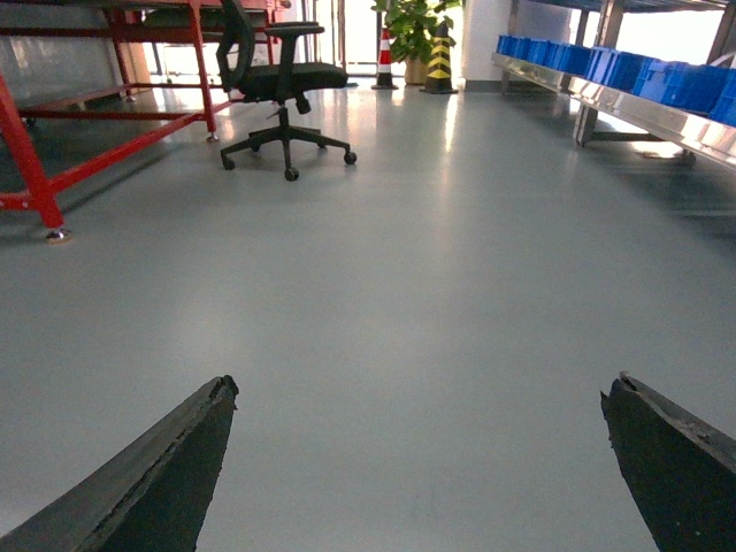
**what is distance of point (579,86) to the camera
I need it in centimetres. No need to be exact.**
233 cm

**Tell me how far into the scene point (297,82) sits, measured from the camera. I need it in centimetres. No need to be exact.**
199 cm

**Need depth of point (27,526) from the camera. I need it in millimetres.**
64 mm

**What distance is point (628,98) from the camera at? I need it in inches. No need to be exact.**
74 in

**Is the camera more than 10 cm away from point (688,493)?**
Nope

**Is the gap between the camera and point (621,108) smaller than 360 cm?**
Yep

